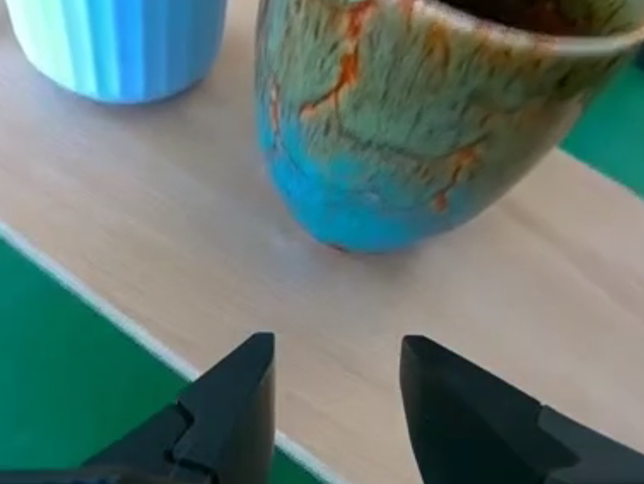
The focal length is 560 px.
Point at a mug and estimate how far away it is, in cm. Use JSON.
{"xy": [117, 7], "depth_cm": 18.1}
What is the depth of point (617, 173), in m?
0.515
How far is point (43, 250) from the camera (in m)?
0.193
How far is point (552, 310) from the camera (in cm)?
22.6
